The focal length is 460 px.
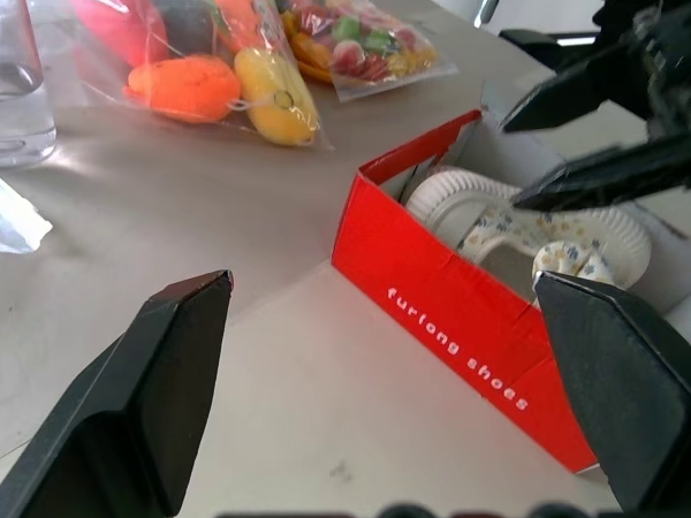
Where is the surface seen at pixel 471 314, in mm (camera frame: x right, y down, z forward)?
(63, 28, 226)

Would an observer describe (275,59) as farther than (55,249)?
Yes

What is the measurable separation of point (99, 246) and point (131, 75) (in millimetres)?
126

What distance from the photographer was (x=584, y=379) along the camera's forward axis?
0.272 ft

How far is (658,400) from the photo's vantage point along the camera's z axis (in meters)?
0.064

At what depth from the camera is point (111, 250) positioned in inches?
10.00

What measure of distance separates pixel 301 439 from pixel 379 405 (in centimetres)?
4.6

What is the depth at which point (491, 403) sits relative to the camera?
250 millimetres

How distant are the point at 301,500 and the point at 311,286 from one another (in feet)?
0.392

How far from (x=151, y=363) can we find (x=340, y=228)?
0.203 metres

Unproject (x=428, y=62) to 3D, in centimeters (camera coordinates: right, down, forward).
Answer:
(8.5, -20.0, 46.1)

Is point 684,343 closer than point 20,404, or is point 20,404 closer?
point 684,343

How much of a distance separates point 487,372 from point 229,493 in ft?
0.455

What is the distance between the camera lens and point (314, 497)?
203mm

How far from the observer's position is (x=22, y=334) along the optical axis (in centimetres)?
21.7

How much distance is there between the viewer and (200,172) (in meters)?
0.310

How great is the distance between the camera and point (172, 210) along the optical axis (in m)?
0.284

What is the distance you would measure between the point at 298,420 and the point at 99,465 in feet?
0.567

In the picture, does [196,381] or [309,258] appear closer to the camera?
[196,381]

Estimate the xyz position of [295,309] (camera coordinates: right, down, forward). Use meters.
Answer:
(-0.029, 0.029, 0.265)

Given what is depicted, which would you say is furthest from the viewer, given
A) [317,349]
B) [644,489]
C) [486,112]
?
[486,112]

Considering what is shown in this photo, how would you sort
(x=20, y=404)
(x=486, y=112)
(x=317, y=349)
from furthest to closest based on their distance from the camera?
1. (x=486, y=112)
2. (x=317, y=349)
3. (x=20, y=404)

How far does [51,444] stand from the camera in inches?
2.24
